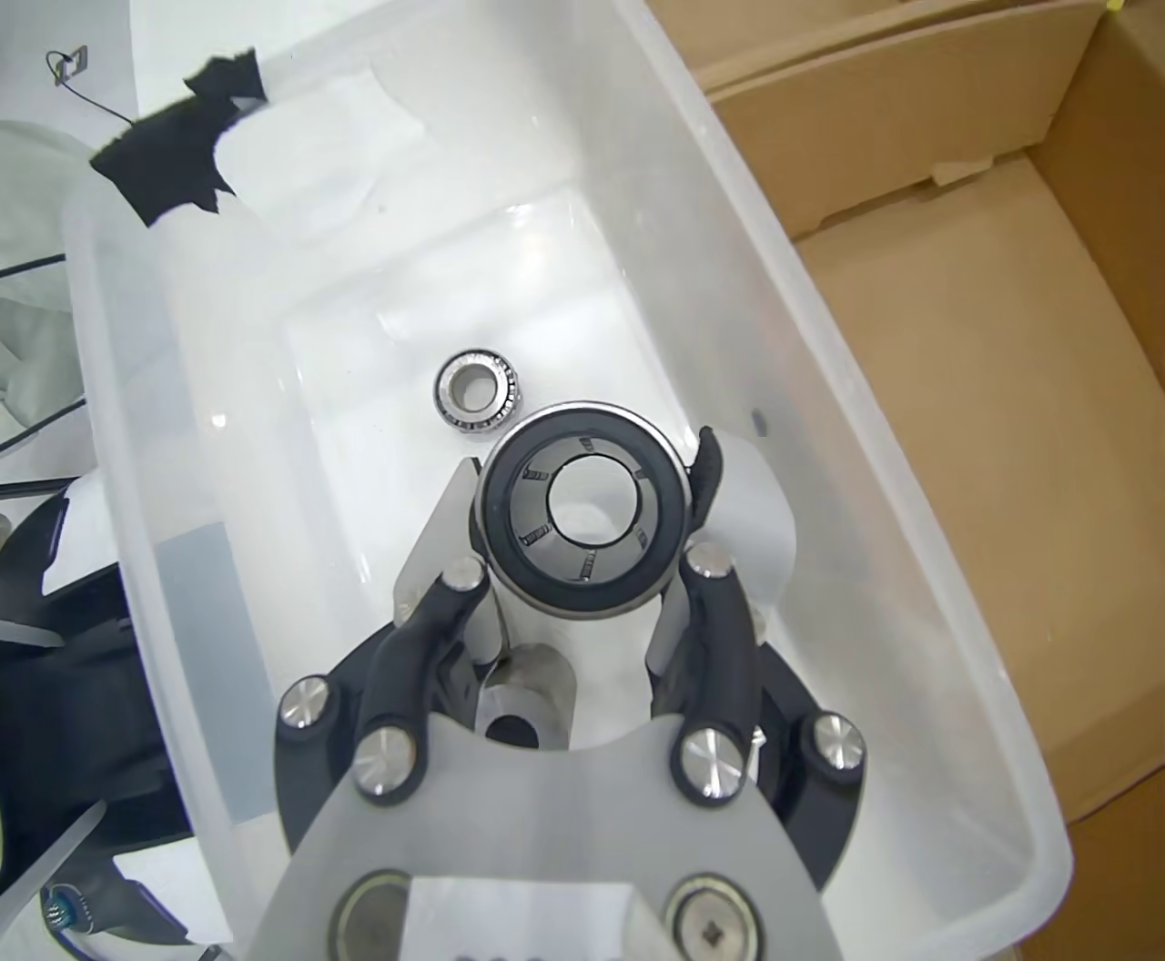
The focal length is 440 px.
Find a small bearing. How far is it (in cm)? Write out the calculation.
Location: (478, 387)
Opposite edges: (434, 398), (517, 384)
Apparent size = √((517 - 434)² + (398 - 384)²) = 84 px
Physical size ≈ 3.7 cm
Distance = focal length · physical size / apparent size = 440 · 3.7 / 84 = 19.4 cm
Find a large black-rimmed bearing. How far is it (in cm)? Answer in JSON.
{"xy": [582, 519], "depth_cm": 18.4}
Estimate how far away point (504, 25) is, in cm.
13.7
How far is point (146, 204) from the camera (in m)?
0.141
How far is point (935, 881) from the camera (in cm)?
14.0
